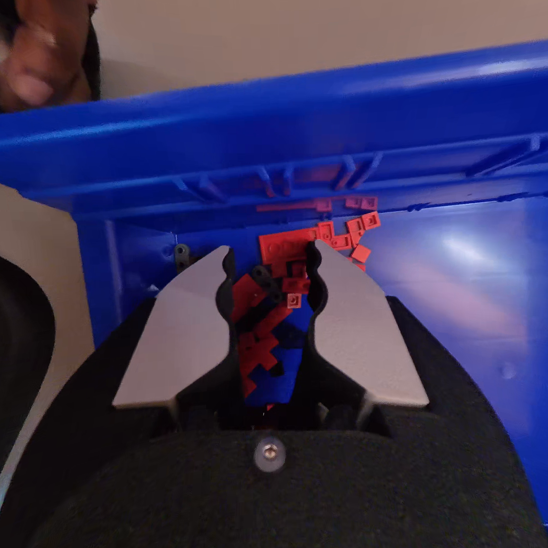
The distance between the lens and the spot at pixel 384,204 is 0.124 metres.
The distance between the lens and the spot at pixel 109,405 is 0.063 metres.
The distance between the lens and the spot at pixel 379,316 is 0.085 metres.
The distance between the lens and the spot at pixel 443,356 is 0.072 metres.
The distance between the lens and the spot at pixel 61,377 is 0.163 metres.
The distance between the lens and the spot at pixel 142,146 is 0.055 metres.
